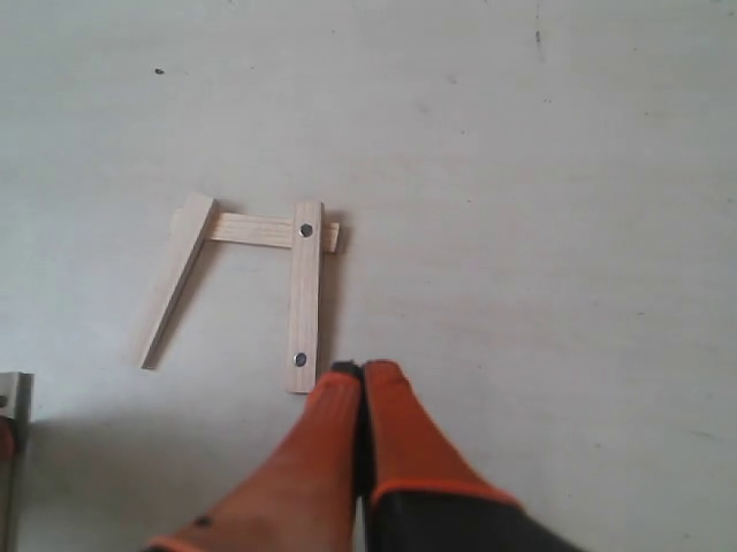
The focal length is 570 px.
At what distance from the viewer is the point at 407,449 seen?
0.270 ft

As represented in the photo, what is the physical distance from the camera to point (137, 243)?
0.375 metres

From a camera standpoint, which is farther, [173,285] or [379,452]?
[173,285]

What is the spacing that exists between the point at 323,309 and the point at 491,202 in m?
0.117

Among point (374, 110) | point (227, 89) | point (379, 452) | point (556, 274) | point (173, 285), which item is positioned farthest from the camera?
point (227, 89)

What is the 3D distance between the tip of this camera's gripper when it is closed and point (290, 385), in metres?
0.207

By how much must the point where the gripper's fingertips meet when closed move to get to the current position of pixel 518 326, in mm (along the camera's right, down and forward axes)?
(83, 8, 187)

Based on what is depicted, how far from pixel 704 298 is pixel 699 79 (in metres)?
0.130

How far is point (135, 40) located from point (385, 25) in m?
0.193

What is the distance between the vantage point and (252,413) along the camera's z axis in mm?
322

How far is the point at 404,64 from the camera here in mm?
377

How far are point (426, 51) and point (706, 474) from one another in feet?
0.941

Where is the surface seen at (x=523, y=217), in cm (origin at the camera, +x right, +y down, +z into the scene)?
(9.0, -2.0, 32.6)

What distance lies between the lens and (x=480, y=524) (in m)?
0.064

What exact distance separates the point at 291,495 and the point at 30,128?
17.66 inches

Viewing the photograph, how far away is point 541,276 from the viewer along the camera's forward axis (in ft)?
1.028

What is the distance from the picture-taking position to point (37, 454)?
1.119 ft

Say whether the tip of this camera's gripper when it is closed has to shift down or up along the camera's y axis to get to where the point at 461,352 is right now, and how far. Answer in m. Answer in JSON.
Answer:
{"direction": "down", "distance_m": 0.023}

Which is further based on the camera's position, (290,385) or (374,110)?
(374,110)

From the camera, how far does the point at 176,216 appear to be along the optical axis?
1.214ft

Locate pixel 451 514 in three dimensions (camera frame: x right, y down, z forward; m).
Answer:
(0.010, 0.030, 0.066)

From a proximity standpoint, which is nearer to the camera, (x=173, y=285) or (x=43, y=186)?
(x=173, y=285)

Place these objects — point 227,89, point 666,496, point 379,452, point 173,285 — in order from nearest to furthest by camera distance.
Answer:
1. point 379,452
2. point 666,496
3. point 173,285
4. point 227,89

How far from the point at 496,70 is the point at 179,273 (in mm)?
234

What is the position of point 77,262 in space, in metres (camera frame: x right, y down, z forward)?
(-0.192, 0.007, 0.379)

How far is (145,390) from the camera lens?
1.115 feet

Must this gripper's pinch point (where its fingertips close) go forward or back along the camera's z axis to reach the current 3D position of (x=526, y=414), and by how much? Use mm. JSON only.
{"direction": "forward", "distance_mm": 173}
